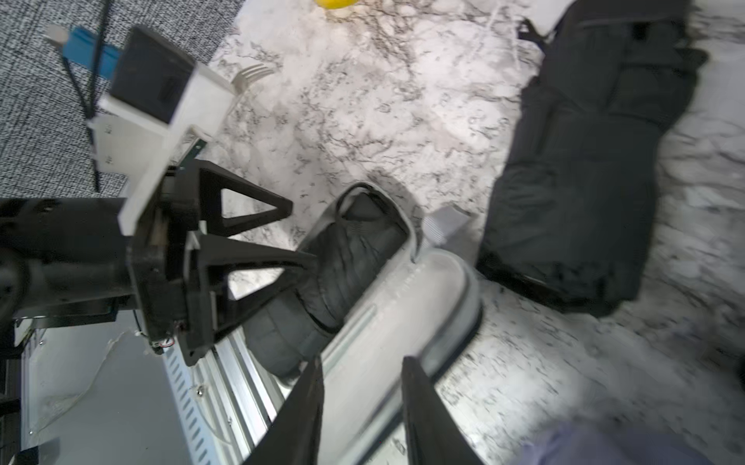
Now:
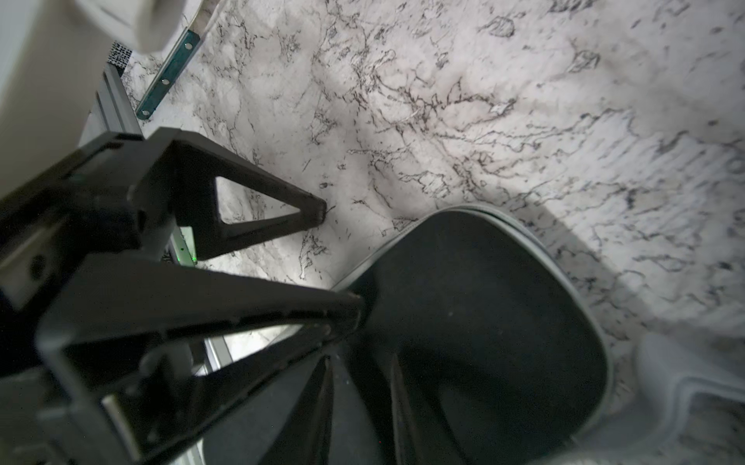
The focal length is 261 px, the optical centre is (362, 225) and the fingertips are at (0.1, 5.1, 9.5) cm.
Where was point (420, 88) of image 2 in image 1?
[350, 138]
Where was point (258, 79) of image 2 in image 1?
[262, 140]
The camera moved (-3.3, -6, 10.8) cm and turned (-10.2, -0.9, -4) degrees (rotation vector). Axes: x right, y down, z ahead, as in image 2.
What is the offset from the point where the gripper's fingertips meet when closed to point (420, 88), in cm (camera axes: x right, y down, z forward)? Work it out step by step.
Same point in image 1: (350, 138)
Lens distortion: small
Without the rotation = (350, 138) rotated by (10.2, 0.9, 4) degrees = (362, 82)
Disparity in x = 362 − 420 = -58 px
Pixels from centre = 362 − 362 = 0 px
Depth = (focal length × move right − pixels from centre × move ahead) / disparity = (261 × (-3.3) − 0 × 10.8) / (-58) = (-861.3 − 0) / (-58) = -861.3 / (-58) = 14.8 cm
Right of the camera ≈ 3.3 cm
Down from the camera ≈ -7.2 cm
From the fingertips = (right, down, depth) − fingertips = (3.3, -7.2, 14.8) − (0.1, 5.1, 9.5) = (3.2, -12.3, 5.3) cm
If I closed now, would that point be between the fingertips? no
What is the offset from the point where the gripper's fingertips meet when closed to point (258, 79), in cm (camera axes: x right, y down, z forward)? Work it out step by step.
Same point in image 1: (262, 140)
Lens distortion: small
Without the rotation = (262, 140) rotated by (10.2, 0.9, 4) degrees = (267, 78)
Disparity in x = 267 − 258 = 9 px, too small to triangulate
Depth ≈ 20.7 cm
Right of the camera ≈ -8.2 cm
Down from the camera ≈ -10.8 cm
From the fingertips = (right, down, depth) − fingertips = (-8.2, -10.8, 20.7) − (0.1, 5.1, 9.5) = (-8.3, -15.9, 11.2) cm
If I closed now, would that point be between the fingertips? no
